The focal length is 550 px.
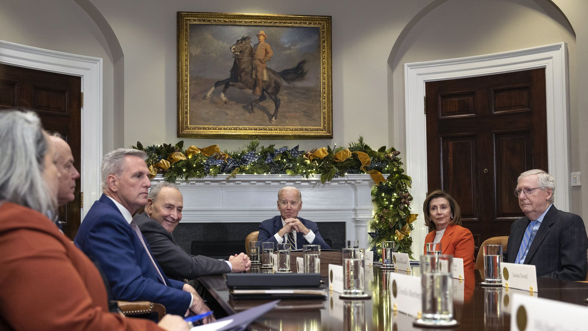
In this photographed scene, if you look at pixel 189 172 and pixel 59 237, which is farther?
pixel 189 172

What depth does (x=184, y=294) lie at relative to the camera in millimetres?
2156

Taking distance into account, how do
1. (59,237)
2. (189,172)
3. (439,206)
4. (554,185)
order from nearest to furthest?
(59,237)
(554,185)
(439,206)
(189,172)

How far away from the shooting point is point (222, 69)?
5.70 meters

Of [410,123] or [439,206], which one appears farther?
[410,123]

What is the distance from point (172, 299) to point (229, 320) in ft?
2.78

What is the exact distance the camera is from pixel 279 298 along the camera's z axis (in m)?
1.72

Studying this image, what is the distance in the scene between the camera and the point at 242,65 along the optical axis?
18.8 ft

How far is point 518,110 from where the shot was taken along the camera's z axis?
543cm

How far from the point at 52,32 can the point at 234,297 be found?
15.2ft

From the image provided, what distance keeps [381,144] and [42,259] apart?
16.5ft

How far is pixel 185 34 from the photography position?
562 cm

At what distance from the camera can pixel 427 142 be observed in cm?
585

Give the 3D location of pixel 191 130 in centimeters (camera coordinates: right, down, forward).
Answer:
(-104, -36, 559)

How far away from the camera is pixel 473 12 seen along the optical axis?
226 inches

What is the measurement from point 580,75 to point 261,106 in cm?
300

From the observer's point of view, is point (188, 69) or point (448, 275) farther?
point (188, 69)

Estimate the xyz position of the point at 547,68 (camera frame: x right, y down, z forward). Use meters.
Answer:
(2.43, -0.93, 5.27)

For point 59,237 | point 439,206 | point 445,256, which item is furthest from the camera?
point 439,206

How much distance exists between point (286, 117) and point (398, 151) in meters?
1.22

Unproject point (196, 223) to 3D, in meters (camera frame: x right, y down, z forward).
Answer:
(-0.98, 0.58, 5.50)

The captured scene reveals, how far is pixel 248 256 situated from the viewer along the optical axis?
3834 millimetres

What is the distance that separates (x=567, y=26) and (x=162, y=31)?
3.98 m
